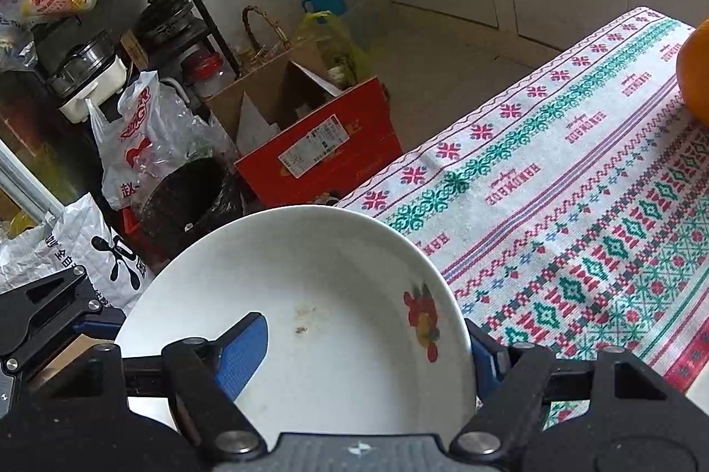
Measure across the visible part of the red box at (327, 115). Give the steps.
Actual span ≈ 29.9 cm
Endpoints: (238, 169), (380, 84)
Apparent span = sqrt((380 - 238)^2 + (169 - 84)^2) = 165 px
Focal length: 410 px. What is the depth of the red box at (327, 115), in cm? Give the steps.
Depth = focal length * actual span / apparent span = 410 * 29.9 / 165 = 74.3 cm
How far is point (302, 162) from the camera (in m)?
0.756
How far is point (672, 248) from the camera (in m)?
0.165
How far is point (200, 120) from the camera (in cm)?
97.5
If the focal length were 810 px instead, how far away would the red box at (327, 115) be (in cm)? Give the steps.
Depth = focal length * actual span / apparent span = 810 * 29.9 / 165 = 146.8 cm
